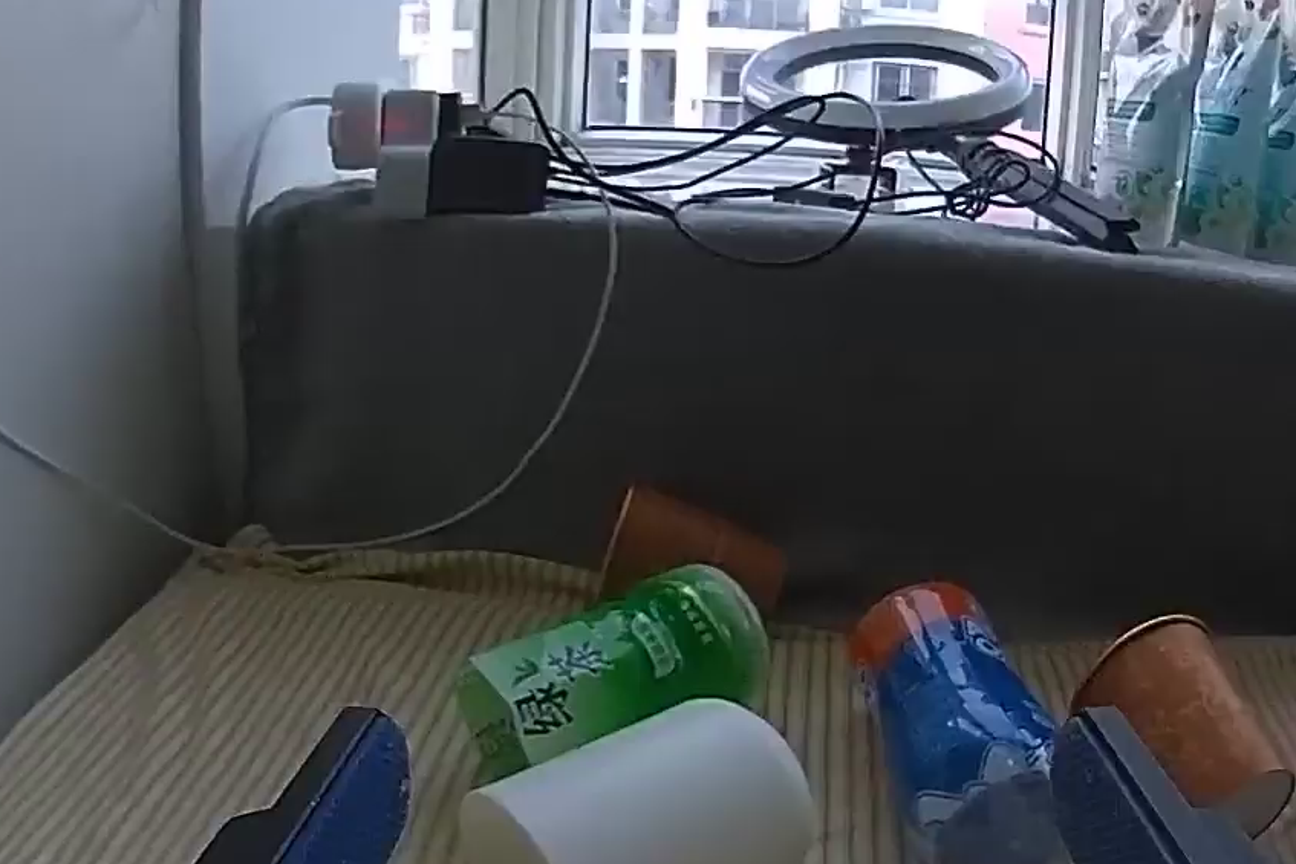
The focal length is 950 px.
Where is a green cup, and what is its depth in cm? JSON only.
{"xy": [614, 681], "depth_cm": 34.2}
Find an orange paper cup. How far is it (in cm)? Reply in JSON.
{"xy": [1185, 707], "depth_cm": 32.5}
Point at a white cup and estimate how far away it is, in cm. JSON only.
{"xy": [635, 844], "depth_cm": 25.1}
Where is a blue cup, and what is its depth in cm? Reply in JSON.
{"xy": [955, 737], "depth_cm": 31.0}
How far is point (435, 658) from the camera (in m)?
0.43
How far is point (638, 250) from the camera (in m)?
0.46
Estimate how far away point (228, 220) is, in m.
0.52
